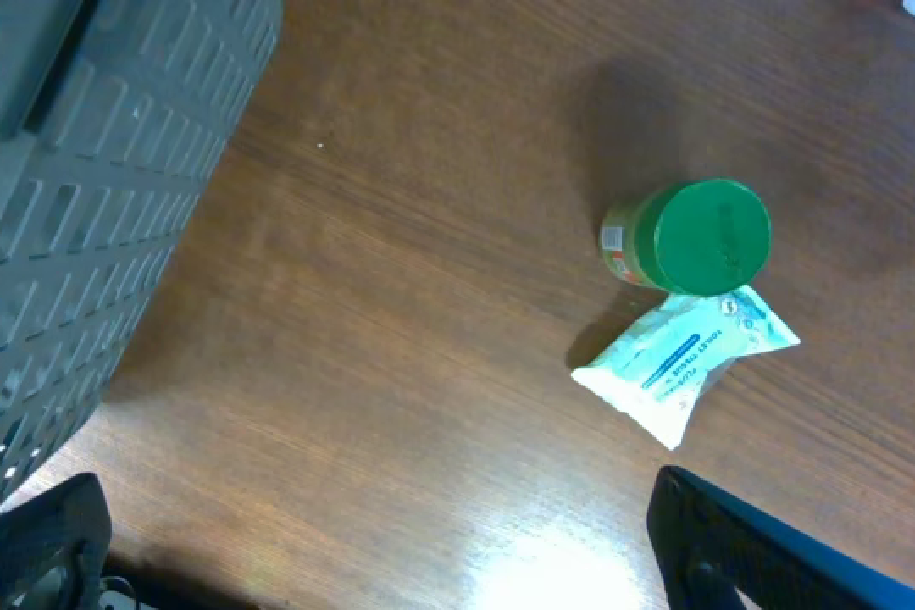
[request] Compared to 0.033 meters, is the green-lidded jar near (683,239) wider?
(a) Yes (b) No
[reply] a
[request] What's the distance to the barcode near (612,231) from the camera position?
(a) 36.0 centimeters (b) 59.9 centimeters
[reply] a
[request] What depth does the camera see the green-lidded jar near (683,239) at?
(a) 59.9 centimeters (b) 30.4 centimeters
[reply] b
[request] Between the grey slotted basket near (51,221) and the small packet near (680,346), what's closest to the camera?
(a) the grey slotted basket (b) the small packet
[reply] a
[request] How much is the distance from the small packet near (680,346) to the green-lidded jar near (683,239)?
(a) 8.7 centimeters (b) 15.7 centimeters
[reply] a
